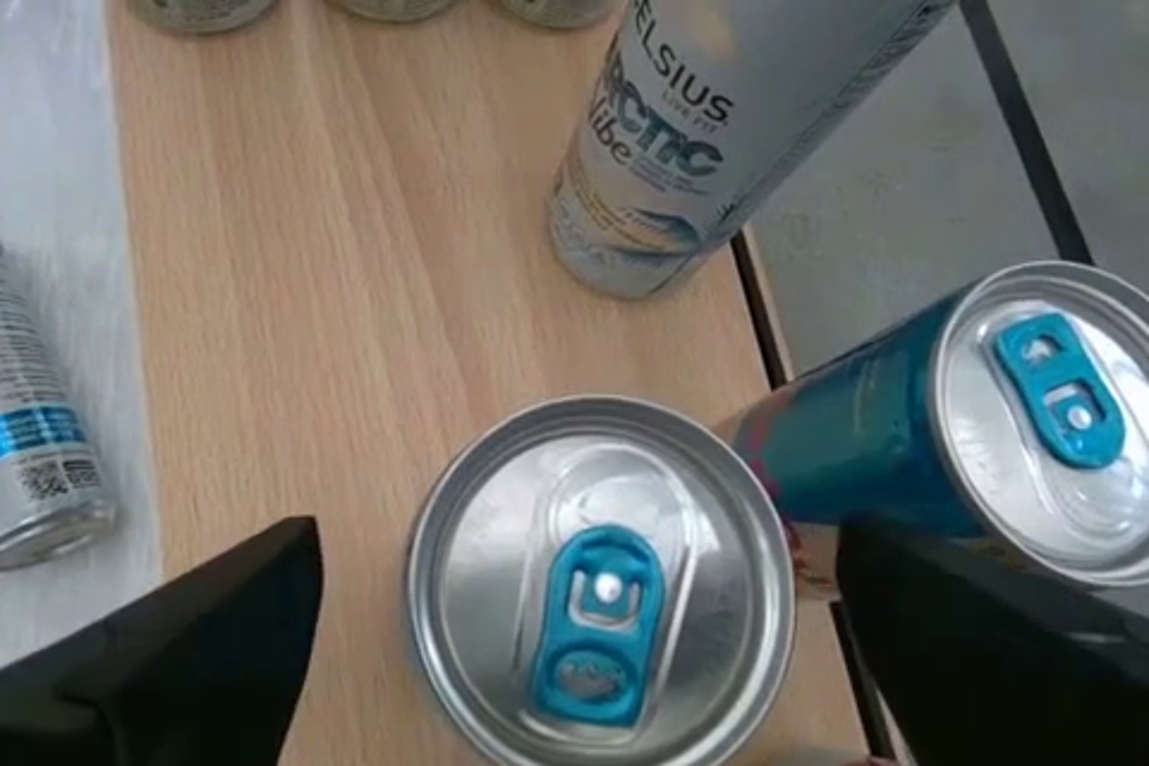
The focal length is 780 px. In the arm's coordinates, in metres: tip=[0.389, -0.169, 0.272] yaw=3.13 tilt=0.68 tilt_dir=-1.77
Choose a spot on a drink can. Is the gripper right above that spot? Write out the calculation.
Drink can: pixel (599, 606)
Spot straight below the gripper: (572, 562)
Offset right in the image ~ 0.004 m
Offset up in the image ~ -0.006 m
Image right, in the arm's axes = (cos(yaw), sin(yaw)) = (cos(3.13), sin(3.13)) = (-1.000, 0.012)
Image up, in the arm's axes = (-sin(yaw), cos(yaw)) = (-0.012, -1.000)
Move = offset right * image right + offset up * image up = 0.004 * (-1.000, 0.012) + (-0.006) * (-0.012, -1.000) = (-0.004, 0.006) m
Target = tip + move = (0.389, -0.169) + (-0.004, 0.006) = (0.385, -0.163) m
Distance to move = sqrt((-0.004)**2 + 0.006**2) = 0.007 m
Lined up (within 0.02 m)? 0.007 < 0.02, so yes
